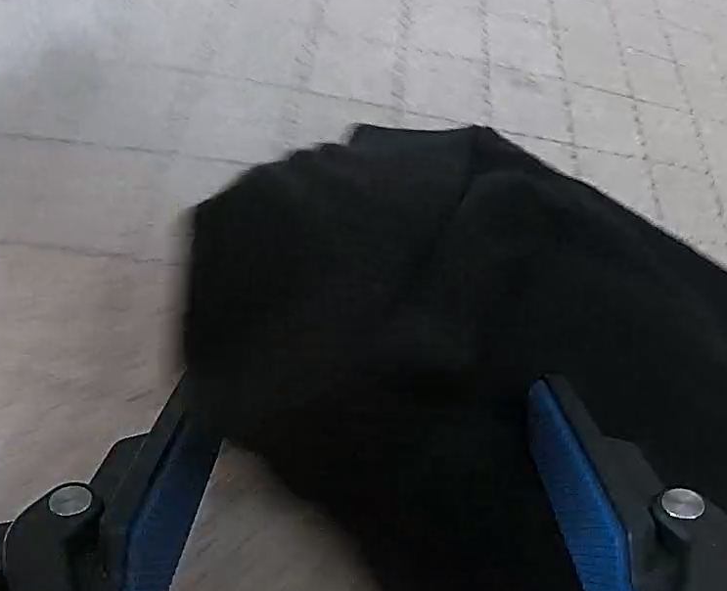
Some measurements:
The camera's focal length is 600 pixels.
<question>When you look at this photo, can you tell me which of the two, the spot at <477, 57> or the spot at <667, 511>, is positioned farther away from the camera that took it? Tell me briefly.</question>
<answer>The spot at <477, 57>, it's more distant.</answer>
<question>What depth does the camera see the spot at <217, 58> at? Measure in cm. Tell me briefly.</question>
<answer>Around 19.2 centimeters.</answer>
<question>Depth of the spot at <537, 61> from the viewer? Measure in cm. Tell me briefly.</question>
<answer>Depth: 22.6 centimeters.</answer>
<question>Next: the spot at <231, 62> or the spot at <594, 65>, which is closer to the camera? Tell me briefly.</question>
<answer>I'd say the spot at <231, 62>.</answer>
